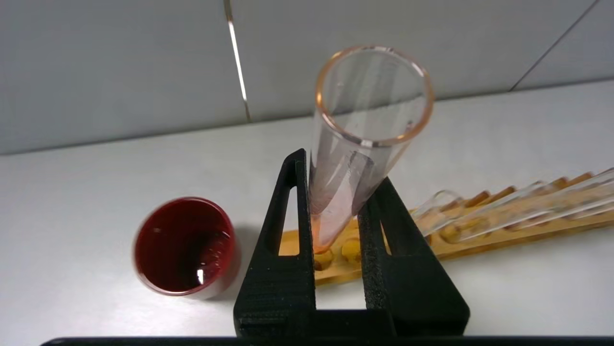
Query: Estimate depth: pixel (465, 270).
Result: 13.7in.
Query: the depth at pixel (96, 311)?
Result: 12.4in.
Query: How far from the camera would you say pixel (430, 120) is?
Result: 17.5in.
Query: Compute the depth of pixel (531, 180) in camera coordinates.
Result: 16.0in.
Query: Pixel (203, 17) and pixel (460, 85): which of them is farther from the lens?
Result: Pixel (460, 85).
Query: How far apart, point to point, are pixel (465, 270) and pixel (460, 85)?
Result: 10.1in.
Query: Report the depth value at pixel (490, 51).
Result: 15.2in.
